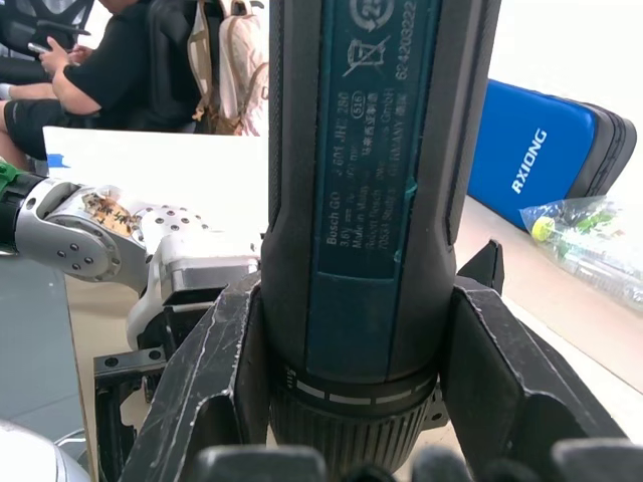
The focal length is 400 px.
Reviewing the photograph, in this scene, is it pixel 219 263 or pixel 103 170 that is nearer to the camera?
pixel 219 263

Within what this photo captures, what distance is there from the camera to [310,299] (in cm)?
6.7

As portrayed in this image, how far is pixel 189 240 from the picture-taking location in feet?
0.619

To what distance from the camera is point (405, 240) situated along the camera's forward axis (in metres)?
0.063

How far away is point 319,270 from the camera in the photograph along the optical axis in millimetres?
65

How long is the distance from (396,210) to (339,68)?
0.023 metres

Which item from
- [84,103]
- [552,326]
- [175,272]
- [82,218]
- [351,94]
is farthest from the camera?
[84,103]

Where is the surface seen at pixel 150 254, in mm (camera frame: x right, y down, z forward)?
(-110, 10, 249)

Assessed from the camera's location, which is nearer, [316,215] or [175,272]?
[316,215]

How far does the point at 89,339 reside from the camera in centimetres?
26.0

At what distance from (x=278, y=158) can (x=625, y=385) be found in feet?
1.355

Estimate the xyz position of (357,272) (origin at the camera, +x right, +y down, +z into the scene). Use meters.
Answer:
(0.006, 0.005, 0.064)

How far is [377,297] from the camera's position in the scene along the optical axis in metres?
0.066

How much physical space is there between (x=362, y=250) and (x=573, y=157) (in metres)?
0.607

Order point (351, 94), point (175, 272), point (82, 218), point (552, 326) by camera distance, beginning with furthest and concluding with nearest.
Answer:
point (552, 326)
point (82, 218)
point (175, 272)
point (351, 94)

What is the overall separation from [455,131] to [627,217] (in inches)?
24.40

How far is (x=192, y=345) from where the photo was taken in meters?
0.064

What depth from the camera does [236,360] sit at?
0.060m

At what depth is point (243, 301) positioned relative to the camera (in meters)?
0.074

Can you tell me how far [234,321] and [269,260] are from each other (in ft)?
0.040

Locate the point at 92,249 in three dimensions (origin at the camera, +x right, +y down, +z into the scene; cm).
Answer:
(-14.8, 0.7, 25.0)

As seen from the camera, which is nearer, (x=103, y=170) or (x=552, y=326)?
(x=552, y=326)

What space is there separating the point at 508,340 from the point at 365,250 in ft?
0.090
